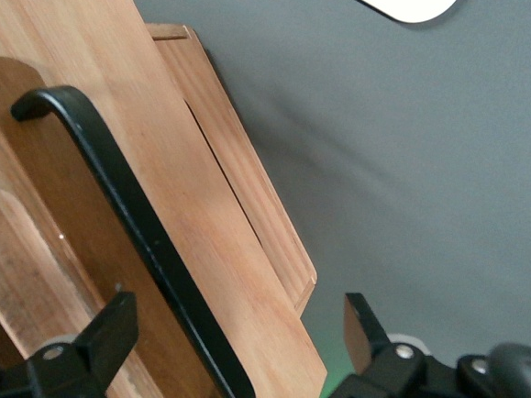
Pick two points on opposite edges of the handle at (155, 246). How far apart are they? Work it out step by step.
Actual size ~ 13.2 cm
Edges: (36, 88), (232, 348)
Size in pixels = sqrt((232 - 36)**2 + (348 - 88)**2) = 326 px
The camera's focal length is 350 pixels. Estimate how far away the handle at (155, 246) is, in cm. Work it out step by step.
Distance = focal length * actual size / size in pixels = 350 * 13.2 / 326 = 14.2 cm
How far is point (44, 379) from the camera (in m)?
0.086
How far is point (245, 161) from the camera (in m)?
0.388
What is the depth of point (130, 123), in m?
0.200
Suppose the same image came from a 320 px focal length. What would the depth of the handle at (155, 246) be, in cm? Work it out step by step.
Distance = focal length * actual size / size in pixels = 320 * 13.2 / 326 = 13.0 cm
